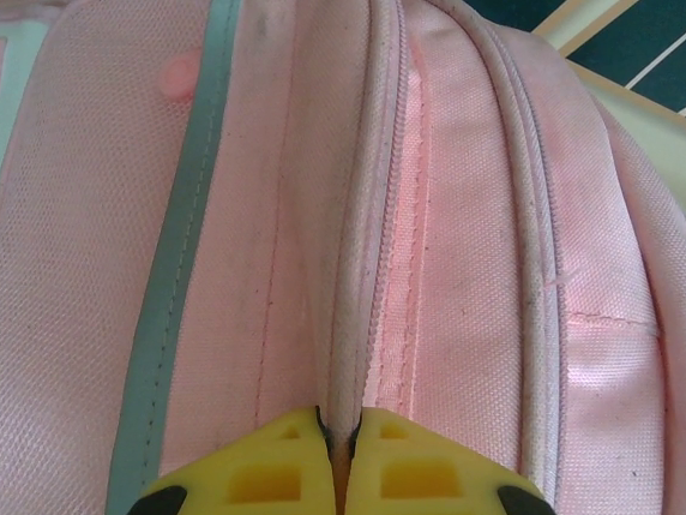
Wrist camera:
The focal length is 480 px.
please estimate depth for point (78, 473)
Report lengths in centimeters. Depth: 10.6 cm.
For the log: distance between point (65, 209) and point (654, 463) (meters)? Close to 0.163 m.
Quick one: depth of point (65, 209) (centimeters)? 12.1 cm, roughly.
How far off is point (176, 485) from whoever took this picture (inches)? About 2.5 in.
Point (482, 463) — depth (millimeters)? Point (482, 463) sits about 70 mm away.
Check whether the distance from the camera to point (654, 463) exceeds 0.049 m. yes
